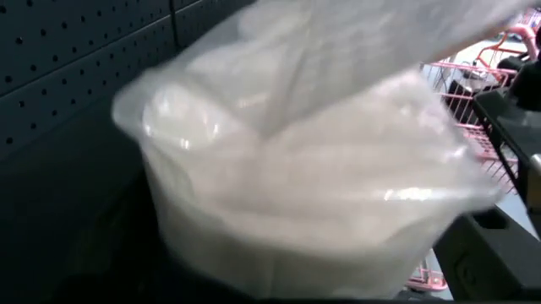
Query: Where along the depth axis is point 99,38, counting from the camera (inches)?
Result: 13
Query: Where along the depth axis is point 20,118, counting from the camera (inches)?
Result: 10
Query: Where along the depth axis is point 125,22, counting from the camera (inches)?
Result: 14
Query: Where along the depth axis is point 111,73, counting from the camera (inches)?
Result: 14
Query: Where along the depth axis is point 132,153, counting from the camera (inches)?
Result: 11
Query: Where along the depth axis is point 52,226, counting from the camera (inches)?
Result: 8
